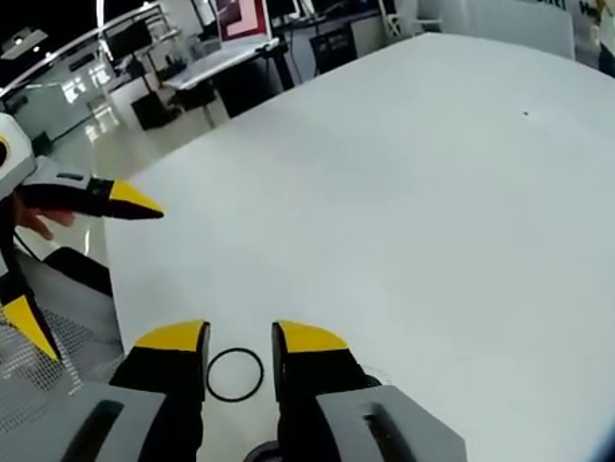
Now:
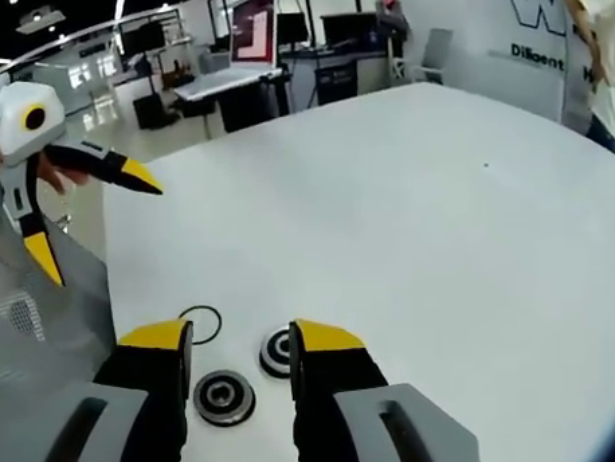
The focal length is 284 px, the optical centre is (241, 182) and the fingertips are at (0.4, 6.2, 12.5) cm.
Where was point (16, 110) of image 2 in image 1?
out of view
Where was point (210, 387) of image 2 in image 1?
out of view
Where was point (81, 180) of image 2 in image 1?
[66, 220]
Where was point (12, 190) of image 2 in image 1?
out of view
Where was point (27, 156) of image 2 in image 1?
out of view
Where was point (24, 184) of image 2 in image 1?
out of view
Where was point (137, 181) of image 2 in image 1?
[131, 207]
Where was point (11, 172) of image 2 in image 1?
out of view
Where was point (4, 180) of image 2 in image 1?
out of view
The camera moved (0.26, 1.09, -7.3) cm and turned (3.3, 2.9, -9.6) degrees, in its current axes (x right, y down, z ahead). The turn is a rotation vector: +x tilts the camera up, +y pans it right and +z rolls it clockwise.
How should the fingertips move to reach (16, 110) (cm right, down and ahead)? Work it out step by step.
In image 1: out of view, so can't triangulate
Depth ≈ 18.4 cm
Right of the camera ≈ -19.5 cm
Down from the camera ≈ -6.2 cm
From the fingertips = (right, down, depth) − fingertips = (-19.5, -6.2, 18.4) − (0.4, 6.2, 12.5) = (-19.9, -12.4, 5.9) cm
If I closed now, would that point be between the fingertips? no
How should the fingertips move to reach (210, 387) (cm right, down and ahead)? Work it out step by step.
In image 1: out of view, so can't triangulate
Depth ≈ 16.1 cm
Right of the camera ≈ -2.2 cm
Down from the camera ≈ 14.4 cm
From the fingertips = (right, down, depth) − fingertips = (-2.2, 14.4, 16.1) − (0.4, 6.2, 12.5) = (-2.6, 8.2, 3.6) cm
If I closed now, would that point be between the fingertips? no
